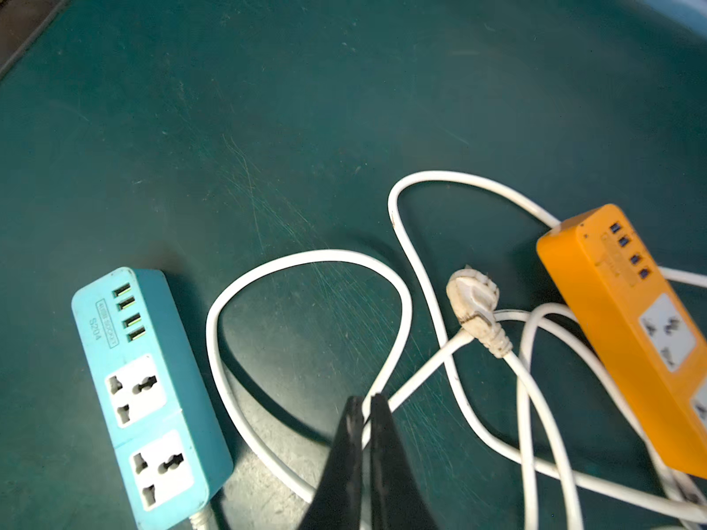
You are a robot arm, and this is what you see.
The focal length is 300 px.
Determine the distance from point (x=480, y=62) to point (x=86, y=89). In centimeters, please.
Approximately 36.0 cm.
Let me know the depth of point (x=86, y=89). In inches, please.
Roughly 10.7 in from the viewpoint.
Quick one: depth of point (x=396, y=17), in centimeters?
The depth is 26.3 cm.
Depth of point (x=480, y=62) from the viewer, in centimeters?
25.2 cm or so.
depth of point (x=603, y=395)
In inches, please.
I'd estimate 8.4 in.
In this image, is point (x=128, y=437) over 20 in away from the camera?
Nope.
